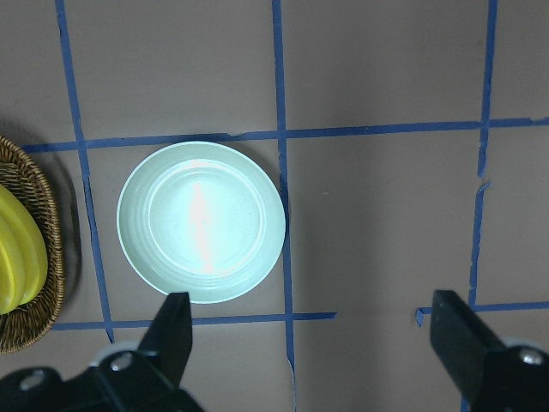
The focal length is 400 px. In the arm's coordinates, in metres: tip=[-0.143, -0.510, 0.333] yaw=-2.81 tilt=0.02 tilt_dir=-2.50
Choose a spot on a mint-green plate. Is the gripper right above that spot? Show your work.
Mint-green plate: at (201, 222)
Where the gripper would land: (291, 182)
Offset right in the image: about -0.111 m
Offset up in the image: about -0.047 m
Image right, in the arm's axes = (cos(yaw), sin(yaw)) = (cos(-2.81), sin(-2.81)) = (-0.946, -0.326)
Image up, in the arm's axes = (-sin(yaw), cos(yaw)) = (0.326, -0.946)
Move = offset right * image right + offset up * image up = -0.111 * (-0.946, -0.326) + (-0.047) * (0.326, -0.946) = (0.090, 0.081) m
Target = tip + move = (-0.143, -0.510) + (0.090, 0.081) = (-0.053, -0.429) m
Distance to move = sqrt(0.090^2 + 0.081^2) = 0.121 m
Lined up (within 0.02 m)? 0.121 >= 0.02, so no
